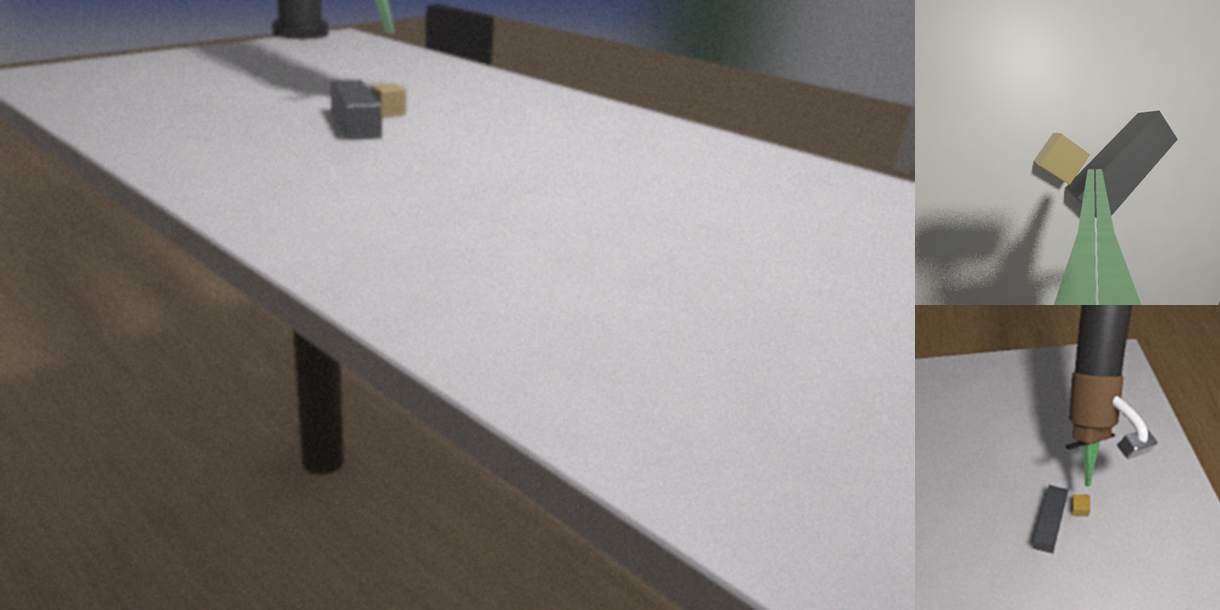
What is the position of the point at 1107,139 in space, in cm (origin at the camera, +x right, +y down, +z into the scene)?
(4.2, -1.3, 20.5)

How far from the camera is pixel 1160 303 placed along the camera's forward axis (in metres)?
0.251

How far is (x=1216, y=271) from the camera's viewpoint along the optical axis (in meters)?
0.277

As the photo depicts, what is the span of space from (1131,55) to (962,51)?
14.8 centimetres

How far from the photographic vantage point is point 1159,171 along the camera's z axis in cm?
22.8

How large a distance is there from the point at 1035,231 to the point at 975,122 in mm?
107

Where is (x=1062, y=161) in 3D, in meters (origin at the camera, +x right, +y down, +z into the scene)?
(-0.002, 0.007, 0.164)

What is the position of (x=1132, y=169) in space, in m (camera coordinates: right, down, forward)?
(0.058, 0.015, 0.175)

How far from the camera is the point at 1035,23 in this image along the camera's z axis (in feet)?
0.578

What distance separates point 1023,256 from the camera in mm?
194

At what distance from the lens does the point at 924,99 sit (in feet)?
0.533

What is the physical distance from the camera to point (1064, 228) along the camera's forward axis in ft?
0.665

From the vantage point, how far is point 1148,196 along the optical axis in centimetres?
22.8

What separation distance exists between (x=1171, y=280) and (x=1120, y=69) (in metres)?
0.267

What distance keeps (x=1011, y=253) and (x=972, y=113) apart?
123 mm

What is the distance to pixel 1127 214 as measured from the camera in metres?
0.221
